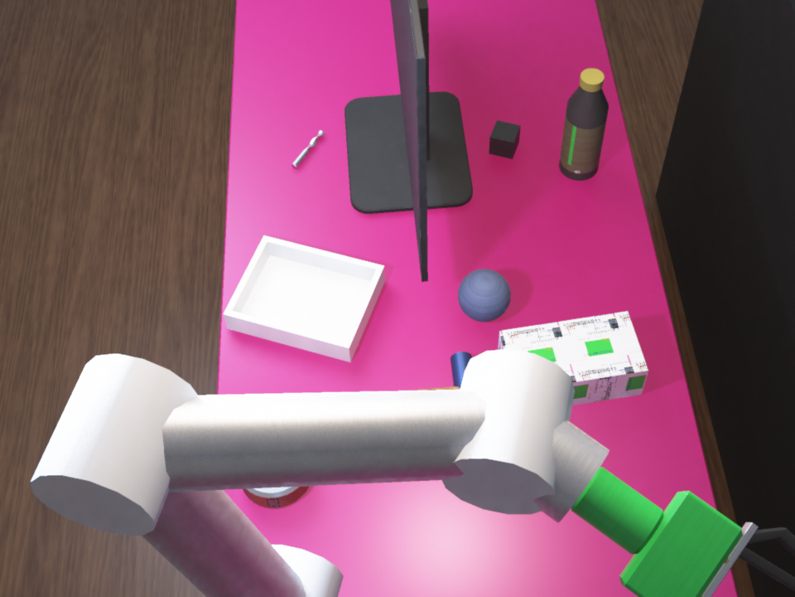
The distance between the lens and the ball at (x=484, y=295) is 1.35 metres.
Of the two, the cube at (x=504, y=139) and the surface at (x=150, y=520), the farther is the cube at (x=504, y=139).
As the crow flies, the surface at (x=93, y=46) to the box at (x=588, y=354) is 1.88 metres.
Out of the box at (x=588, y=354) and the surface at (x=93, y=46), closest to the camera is the box at (x=588, y=354).
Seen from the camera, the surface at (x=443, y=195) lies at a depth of 1.51 metres.
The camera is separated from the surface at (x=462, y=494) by 0.85 metres.
